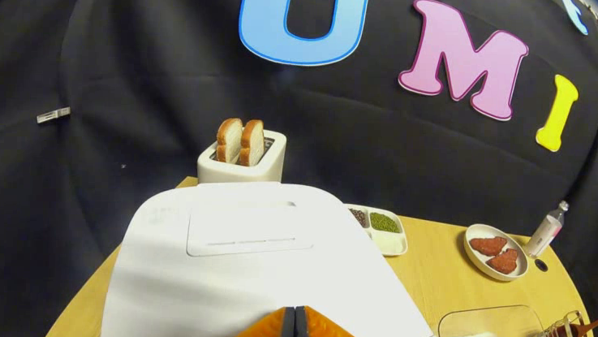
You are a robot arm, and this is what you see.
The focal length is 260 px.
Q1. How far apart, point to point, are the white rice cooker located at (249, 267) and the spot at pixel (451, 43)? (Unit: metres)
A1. 0.667

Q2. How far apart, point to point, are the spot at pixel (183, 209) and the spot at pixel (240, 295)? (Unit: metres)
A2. 0.136

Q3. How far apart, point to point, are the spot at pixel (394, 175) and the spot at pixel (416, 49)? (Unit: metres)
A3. 0.365

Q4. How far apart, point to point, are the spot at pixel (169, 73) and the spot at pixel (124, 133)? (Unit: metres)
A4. 0.227

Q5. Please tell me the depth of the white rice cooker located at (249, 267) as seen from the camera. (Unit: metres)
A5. 0.188

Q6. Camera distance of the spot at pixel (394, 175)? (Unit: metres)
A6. 0.633

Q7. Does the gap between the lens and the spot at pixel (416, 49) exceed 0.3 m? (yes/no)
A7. yes

